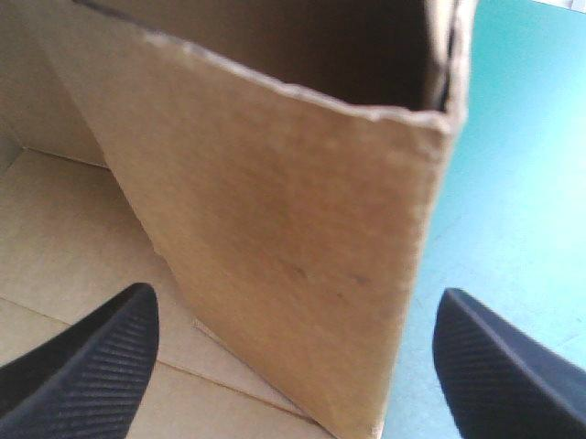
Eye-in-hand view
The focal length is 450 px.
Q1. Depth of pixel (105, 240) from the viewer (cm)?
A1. About 28.2 cm.

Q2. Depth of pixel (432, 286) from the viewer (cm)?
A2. About 24.9 cm.

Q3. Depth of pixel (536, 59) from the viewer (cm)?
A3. About 37.1 cm.

